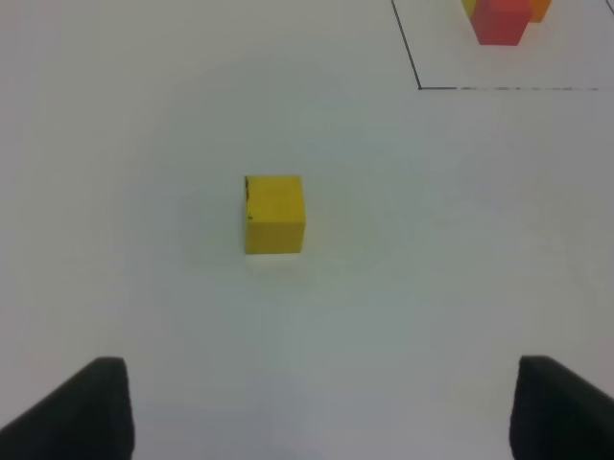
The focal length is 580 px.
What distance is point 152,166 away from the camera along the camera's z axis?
0.43 meters

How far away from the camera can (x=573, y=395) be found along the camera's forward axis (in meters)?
0.10

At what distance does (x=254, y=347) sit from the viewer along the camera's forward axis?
353 mm

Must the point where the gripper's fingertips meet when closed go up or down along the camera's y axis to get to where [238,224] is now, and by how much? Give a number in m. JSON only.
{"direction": "up", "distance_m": 0.036}

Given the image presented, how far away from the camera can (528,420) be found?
4.55 inches

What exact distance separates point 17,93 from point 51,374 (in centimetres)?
23.9

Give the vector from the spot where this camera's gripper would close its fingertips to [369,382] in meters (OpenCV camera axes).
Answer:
(0.031, 0.059, 0.224)

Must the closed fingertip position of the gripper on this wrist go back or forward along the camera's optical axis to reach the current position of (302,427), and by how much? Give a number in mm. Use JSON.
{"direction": "forward", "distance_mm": 204}

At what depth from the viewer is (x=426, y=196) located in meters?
0.44

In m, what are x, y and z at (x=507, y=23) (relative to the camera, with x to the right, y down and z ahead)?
(0.179, -0.193, 0.540)

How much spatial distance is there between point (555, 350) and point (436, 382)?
3.37 inches

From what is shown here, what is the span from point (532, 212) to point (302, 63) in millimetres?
231

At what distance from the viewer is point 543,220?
438 millimetres

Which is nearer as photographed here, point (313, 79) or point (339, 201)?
point (339, 201)

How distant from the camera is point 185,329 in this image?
35.5cm

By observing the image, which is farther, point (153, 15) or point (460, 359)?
point (153, 15)

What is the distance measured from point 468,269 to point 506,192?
84 mm

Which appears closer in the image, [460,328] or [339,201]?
[460,328]

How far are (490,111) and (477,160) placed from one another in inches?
2.45

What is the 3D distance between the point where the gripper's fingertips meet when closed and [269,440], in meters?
0.22

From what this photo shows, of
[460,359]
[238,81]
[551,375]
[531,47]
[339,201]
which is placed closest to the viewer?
[551,375]

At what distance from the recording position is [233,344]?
352mm

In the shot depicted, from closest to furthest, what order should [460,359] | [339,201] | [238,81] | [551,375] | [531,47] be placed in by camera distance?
[551,375] < [460,359] < [339,201] < [238,81] < [531,47]

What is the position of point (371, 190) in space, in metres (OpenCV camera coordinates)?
(0.045, -0.033, 0.436)

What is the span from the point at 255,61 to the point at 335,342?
0.882 ft

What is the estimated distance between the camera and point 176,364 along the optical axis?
0.34 m

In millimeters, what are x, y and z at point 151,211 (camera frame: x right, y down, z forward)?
(-111, -15, 403)
